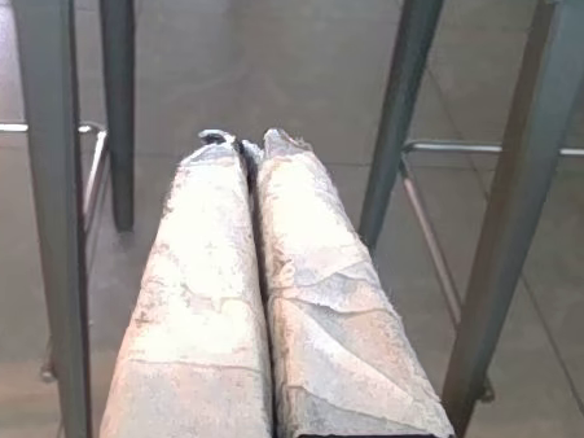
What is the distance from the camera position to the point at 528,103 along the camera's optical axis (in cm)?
71.5

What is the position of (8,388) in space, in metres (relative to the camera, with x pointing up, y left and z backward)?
(-0.203, 0.340, -0.982)

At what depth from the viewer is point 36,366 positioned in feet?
3.33

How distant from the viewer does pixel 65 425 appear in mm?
875

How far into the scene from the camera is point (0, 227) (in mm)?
1224

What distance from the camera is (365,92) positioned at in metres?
1.70

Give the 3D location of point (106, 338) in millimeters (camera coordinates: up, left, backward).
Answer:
(-155, 240, -1076)

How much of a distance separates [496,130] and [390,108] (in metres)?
0.55

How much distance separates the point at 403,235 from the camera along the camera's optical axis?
1333 mm

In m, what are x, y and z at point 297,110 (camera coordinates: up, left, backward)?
(0.203, -0.005, -1.612)

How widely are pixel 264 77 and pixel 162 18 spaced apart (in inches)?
13.35

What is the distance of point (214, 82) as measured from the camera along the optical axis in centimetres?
166.6

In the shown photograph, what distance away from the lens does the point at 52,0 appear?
609 mm

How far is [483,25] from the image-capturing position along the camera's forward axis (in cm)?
200.5
